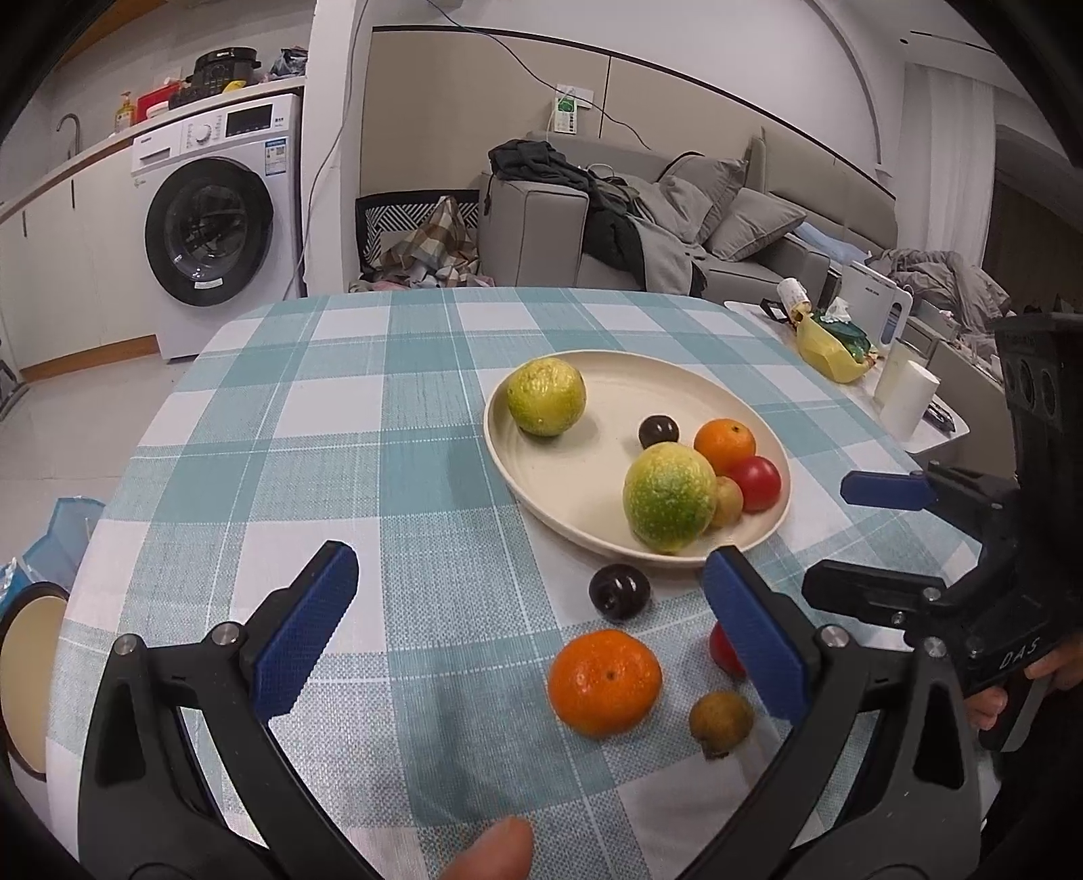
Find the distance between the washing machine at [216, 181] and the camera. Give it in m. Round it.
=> 0.98 metres
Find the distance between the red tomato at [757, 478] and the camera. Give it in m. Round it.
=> 0.25 metres
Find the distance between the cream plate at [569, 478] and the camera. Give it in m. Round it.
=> 0.29 metres
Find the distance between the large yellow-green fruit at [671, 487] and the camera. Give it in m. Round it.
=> 0.22 metres
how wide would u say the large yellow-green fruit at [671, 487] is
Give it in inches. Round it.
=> 2 inches
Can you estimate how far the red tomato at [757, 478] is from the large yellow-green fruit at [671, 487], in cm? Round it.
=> 9 centimetres
